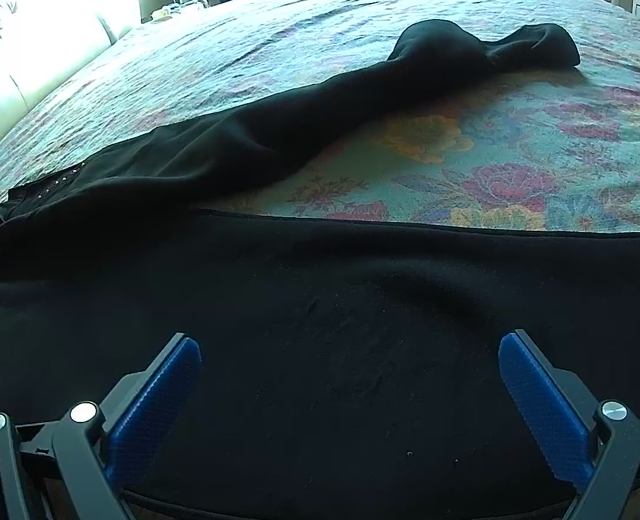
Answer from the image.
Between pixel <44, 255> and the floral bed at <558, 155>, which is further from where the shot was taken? Pixel <44, 255>
